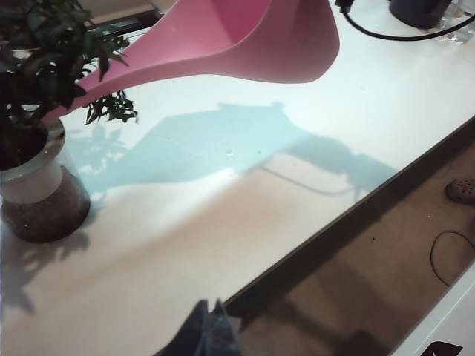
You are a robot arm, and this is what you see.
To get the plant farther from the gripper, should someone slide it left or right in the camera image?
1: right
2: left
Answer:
2
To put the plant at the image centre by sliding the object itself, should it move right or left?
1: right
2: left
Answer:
1
